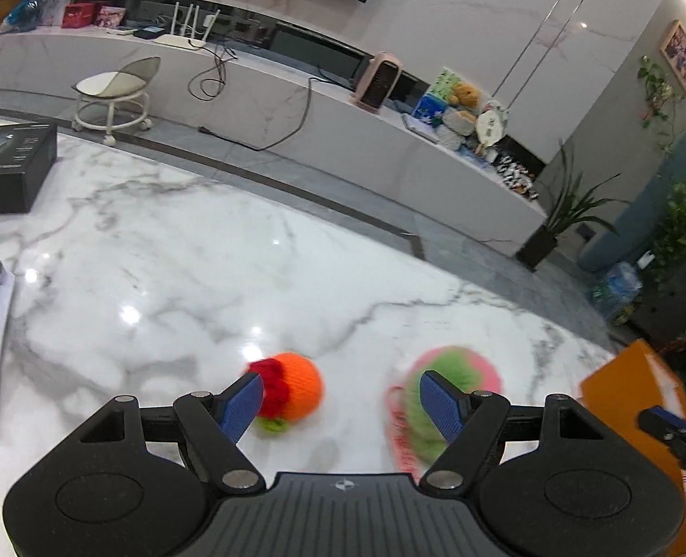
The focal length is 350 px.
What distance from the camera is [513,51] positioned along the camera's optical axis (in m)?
1.16

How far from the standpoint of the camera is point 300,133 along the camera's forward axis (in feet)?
4.07

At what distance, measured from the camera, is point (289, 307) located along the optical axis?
282 millimetres

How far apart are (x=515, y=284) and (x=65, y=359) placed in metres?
1.65

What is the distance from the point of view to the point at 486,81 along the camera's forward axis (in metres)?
1.29

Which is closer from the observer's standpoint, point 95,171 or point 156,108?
point 95,171

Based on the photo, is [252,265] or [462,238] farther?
[462,238]

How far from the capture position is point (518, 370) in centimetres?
36.3

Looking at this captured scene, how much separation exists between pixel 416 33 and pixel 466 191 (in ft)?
2.39

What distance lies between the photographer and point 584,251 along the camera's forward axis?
194.5cm

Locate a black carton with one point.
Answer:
(11, 164)

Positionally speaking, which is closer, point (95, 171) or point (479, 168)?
point (95, 171)

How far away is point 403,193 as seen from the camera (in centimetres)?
142.8

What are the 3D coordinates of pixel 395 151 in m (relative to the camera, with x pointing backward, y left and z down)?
(-1.293, -0.203, -0.500)

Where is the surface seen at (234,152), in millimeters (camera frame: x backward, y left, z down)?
(-1197, 403, -474)

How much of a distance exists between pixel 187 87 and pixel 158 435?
1.37m

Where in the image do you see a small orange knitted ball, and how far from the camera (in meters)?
(295,387), 0.187 meters

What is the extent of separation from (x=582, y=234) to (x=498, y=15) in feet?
4.82

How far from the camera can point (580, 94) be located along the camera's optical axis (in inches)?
48.96
